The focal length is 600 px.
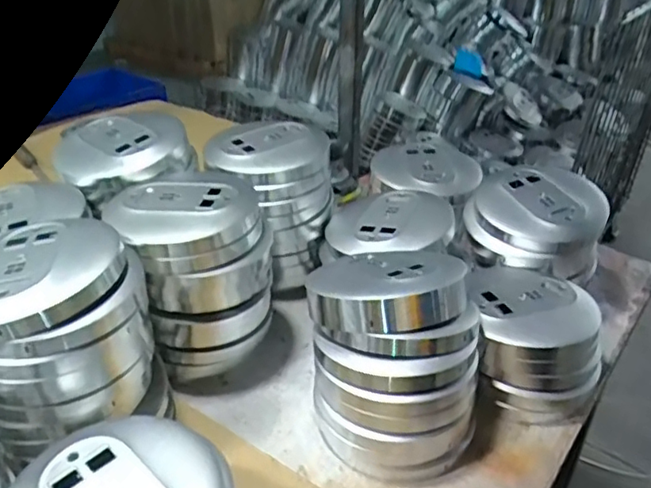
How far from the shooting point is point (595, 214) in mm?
606

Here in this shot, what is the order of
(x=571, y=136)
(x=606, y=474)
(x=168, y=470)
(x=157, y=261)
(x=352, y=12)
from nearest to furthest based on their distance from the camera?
(x=168, y=470) < (x=157, y=261) < (x=352, y=12) < (x=606, y=474) < (x=571, y=136)

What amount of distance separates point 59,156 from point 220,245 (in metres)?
0.218

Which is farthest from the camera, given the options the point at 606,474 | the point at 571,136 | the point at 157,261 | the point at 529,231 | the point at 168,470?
the point at 571,136

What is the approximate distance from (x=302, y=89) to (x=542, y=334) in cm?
135.4

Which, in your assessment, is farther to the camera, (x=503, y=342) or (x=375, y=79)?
(x=375, y=79)

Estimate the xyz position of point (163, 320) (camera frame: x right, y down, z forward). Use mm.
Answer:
(-142, 67, 525)

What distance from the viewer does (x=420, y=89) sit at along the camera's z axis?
1510 mm

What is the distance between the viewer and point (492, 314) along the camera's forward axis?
1.763ft

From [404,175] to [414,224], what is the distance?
0.367 feet

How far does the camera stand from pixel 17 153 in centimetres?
95.3

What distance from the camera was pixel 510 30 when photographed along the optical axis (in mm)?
1543

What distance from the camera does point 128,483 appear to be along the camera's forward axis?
0.367 metres

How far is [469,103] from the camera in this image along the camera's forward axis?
1.462 meters

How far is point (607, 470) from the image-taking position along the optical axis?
4.310 ft

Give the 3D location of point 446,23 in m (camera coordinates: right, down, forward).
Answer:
(0.340, -0.622, 1.684)

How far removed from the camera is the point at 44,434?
0.445 metres

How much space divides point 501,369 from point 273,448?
0.211m

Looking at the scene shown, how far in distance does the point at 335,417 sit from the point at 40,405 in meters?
0.221

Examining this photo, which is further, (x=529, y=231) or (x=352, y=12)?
(x=352, y=12)

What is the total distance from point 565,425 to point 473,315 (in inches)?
5.53

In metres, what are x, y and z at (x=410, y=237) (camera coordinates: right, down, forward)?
(0.085, -0.007, 0.598)

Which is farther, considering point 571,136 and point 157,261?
point 571,136
